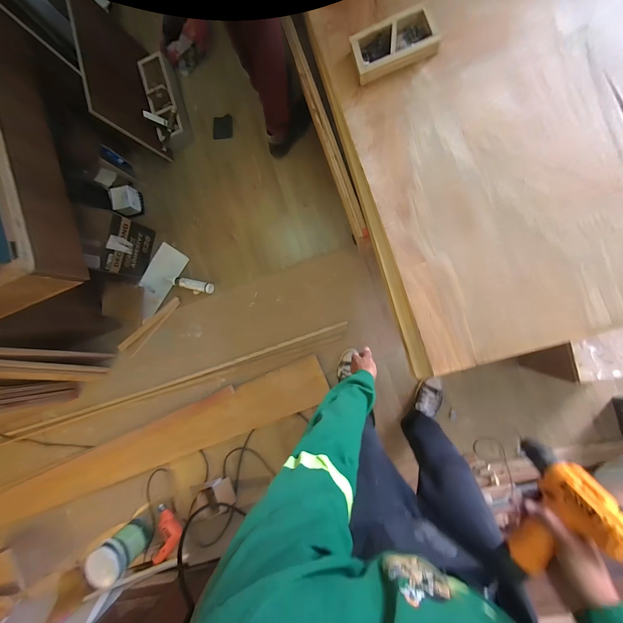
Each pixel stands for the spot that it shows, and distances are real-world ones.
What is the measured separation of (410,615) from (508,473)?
1203 mm

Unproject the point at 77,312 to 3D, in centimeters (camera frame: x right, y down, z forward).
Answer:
(-116.1, 0.3, 132.9)

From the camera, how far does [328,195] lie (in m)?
1.231

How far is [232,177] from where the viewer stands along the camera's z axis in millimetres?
1321

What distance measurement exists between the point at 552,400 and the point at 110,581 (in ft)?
6.736

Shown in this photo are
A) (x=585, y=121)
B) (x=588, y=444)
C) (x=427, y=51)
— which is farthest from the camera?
(x=588, y=444)

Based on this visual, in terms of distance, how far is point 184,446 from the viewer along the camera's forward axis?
142.1 cm

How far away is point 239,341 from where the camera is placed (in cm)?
131.7

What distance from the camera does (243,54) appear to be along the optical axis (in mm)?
973

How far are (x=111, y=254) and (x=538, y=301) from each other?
1585mm

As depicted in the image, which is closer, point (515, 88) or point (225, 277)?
point (515, 88)

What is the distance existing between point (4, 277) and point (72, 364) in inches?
39.53

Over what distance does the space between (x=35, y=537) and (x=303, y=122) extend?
2.523 meters

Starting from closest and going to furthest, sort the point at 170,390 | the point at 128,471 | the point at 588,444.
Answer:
the point at 588,444 < the point at 170,390 < the point at 128,471

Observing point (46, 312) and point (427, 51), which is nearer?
point (427, 51)

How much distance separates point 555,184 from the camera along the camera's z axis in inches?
25.66

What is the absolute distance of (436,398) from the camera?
1.136 metres

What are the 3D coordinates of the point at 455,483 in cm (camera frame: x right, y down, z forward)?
(34.8, 41.5, 64.8)

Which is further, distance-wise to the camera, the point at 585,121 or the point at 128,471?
the point at 128,471

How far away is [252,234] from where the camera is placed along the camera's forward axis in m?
1.320

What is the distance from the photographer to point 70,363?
1435 mm

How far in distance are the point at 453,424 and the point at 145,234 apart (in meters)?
1.690

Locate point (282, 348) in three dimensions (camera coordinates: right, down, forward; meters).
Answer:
(-0.143, 0.181, 1.319)
